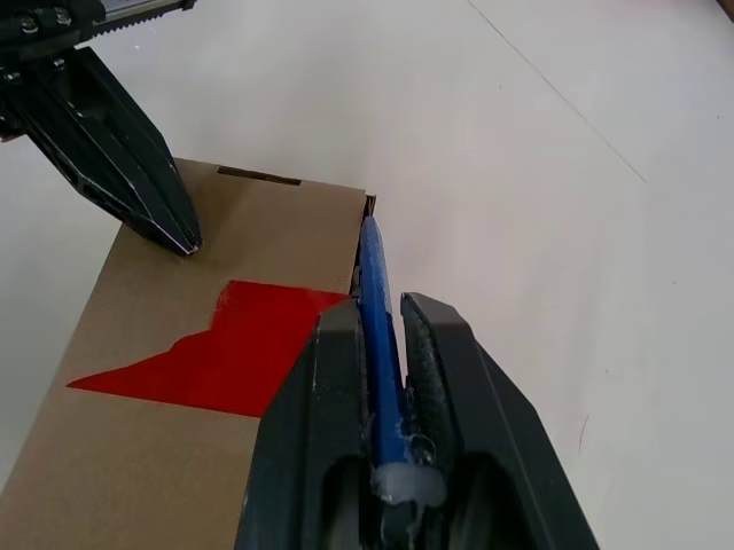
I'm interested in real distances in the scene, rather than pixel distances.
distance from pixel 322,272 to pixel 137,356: 58 mm
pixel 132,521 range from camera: 104 mm
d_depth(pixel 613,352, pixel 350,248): 79 mm
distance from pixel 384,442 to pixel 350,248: 87 mm
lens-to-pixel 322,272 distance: 141 mm
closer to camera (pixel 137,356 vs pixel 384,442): pixel 384,442
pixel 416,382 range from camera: 72 mm
